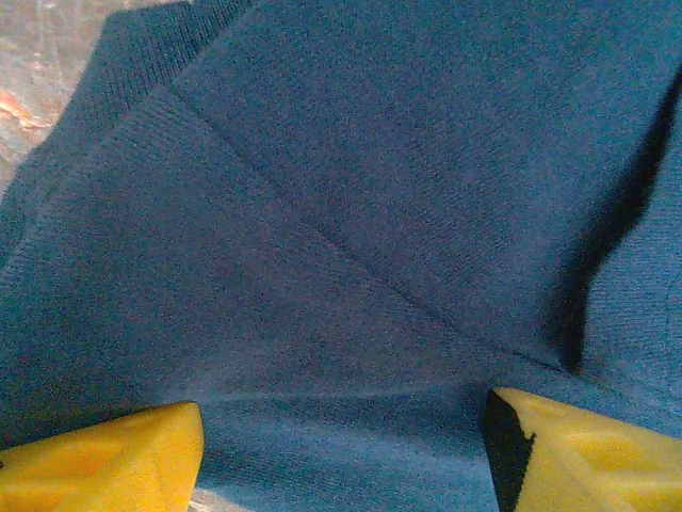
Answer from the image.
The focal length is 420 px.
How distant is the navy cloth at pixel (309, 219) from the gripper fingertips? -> Approx. 4.5 centimeters
